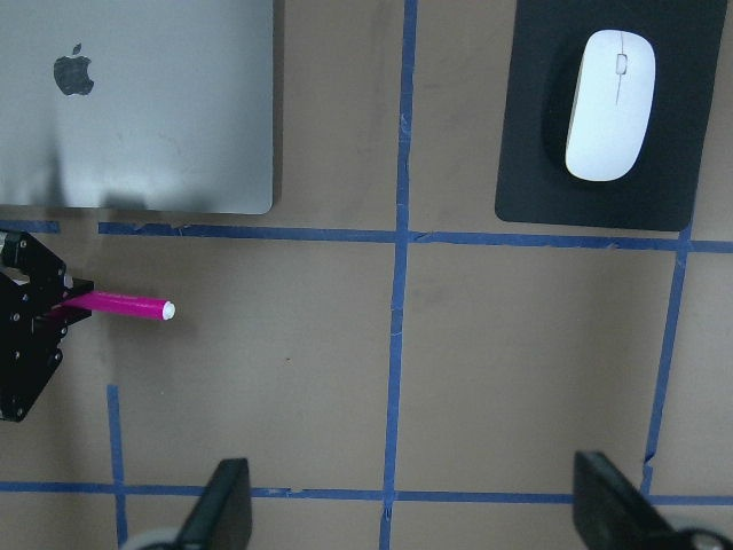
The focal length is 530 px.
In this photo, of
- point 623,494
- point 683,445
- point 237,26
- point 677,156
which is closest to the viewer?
point 623,494

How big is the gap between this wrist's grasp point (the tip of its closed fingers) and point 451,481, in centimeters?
35.8

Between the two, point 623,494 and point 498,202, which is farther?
point 498,202

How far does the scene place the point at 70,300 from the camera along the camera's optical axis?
40.5cm

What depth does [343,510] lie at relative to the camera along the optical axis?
0.490 m

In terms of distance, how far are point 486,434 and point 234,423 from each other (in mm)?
226

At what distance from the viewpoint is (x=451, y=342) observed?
1.507ft

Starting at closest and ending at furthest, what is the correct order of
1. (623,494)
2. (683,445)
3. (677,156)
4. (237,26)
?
1. (623,494)
2. (237,26)
3. (677,156)
4. (683,445)

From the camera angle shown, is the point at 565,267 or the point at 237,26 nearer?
the point at 237,26

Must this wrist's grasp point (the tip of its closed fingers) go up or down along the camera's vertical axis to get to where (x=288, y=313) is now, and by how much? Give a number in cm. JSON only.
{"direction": "up", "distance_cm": 2.4}

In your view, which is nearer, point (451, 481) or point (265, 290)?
point (265, 290)

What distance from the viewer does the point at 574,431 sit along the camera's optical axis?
18.83 inches

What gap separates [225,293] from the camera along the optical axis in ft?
1.466

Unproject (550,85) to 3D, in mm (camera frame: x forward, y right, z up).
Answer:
(418, 140, 147)

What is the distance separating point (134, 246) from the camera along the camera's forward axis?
437mm

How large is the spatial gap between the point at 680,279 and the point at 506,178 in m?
0.176

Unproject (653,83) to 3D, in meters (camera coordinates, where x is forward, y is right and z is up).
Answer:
(0.399, 0.212, 0.143)

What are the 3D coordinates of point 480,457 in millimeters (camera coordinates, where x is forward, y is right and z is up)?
(482, 97, -170)

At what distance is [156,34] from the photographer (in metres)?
0.401

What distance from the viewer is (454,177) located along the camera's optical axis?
1.413 ft

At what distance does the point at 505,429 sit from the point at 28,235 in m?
0.402

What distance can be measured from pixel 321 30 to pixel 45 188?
9.93 inches

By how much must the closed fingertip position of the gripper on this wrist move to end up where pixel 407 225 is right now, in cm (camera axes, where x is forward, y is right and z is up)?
(27.8, 1.7, 9.8)

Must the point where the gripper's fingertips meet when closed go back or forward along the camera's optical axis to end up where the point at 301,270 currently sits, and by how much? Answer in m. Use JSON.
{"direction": "forward", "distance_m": 0.284}

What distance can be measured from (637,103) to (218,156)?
32.5 cm

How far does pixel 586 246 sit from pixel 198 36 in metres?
0.352

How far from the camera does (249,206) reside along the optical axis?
1.404 feet
